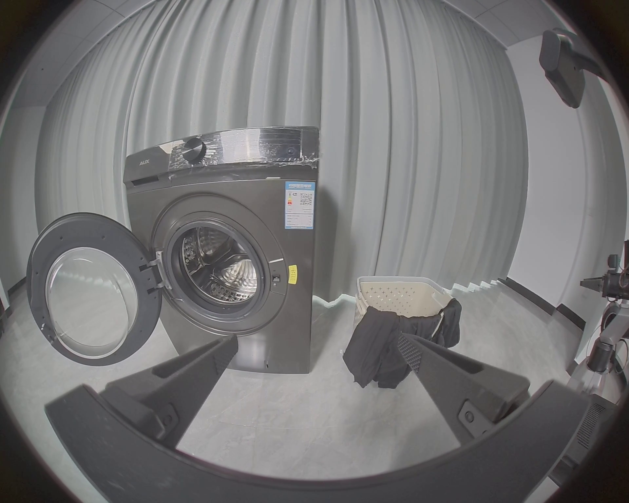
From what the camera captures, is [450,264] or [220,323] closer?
[220,323]

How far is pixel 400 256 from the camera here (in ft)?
3.46

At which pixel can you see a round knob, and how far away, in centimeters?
[194, 149], 31.6 centimeters

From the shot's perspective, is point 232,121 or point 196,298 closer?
point 196,298

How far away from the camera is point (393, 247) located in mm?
1043

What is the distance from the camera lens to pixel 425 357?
0.224 feet

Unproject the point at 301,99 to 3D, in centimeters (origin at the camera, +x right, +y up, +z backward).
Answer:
(-6.3, 79.3, -70.0)

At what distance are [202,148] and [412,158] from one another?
3.401 feet

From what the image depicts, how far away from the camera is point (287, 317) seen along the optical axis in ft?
1.64

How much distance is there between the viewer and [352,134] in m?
0.82

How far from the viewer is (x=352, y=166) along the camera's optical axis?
2.945 feet

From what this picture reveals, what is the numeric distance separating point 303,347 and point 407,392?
483 mm

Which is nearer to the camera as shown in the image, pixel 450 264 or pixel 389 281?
pixel 389 281

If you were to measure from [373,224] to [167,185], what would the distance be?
3.189ft

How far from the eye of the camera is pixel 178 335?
53.4cm

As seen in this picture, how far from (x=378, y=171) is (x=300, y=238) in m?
0.74

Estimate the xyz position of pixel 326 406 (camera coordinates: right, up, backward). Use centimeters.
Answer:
(4.6, -57.3, -49.2)

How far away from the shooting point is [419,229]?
102.4 cm
